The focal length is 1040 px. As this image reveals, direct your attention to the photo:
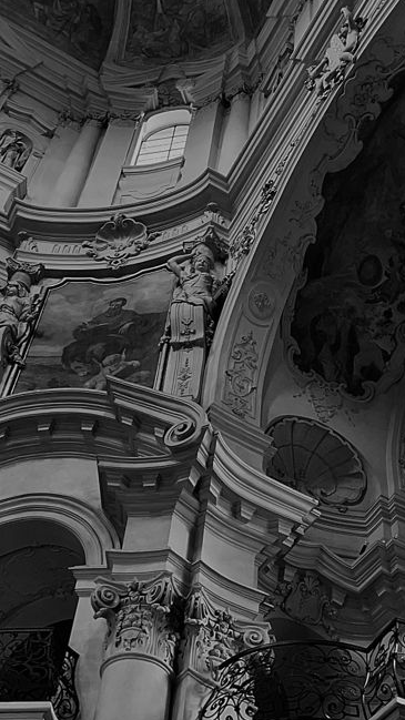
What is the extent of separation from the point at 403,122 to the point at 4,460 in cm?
559

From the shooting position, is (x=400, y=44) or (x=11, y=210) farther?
(x=11, y=210)

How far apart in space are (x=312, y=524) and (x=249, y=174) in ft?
17.4

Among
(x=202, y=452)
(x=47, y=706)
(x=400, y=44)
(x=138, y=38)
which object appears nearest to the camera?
(x=47, y=706)

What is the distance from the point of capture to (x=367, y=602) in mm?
9878

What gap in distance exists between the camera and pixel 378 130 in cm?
1158

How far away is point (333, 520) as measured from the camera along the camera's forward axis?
10699 mm

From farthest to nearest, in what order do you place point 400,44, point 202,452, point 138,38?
point 138,38 → point 400,44 → point 202,452

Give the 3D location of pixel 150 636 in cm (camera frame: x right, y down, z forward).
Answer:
(-40, 212, 783)

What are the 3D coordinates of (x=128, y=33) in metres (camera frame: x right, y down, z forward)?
(-1.24, -5.48, 18.29)

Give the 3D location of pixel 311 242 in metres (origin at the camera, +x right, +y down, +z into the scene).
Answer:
(1.21, -1.29, 11.64)

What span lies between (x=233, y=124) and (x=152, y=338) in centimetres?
484

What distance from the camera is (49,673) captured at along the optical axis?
8.12 meters

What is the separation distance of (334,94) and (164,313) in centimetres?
305

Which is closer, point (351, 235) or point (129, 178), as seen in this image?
point (351, 235)

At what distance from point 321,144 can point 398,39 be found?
132 cm

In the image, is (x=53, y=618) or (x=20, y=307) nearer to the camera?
(x=53, y=618)

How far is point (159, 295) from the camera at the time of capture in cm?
1252

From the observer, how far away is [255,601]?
8567 millimetres

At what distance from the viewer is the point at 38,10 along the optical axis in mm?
18168

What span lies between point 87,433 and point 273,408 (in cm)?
209

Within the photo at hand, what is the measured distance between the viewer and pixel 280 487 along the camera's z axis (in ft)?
30.7

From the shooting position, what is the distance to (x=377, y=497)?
427 inches
